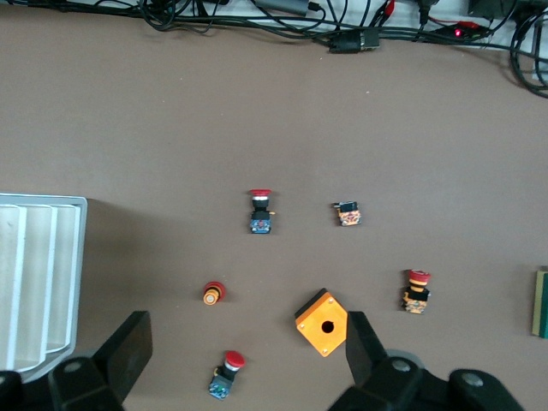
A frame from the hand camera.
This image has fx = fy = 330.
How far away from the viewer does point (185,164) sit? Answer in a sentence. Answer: I'd estimate 603 mm.
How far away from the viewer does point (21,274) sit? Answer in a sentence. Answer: I'd estimate 459 mm.
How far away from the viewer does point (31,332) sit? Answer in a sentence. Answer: I'd estimate 500 mm.
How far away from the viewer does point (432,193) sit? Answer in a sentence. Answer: I'd estimate 617 mm.
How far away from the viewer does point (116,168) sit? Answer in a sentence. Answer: I'd estimate 600 mm.
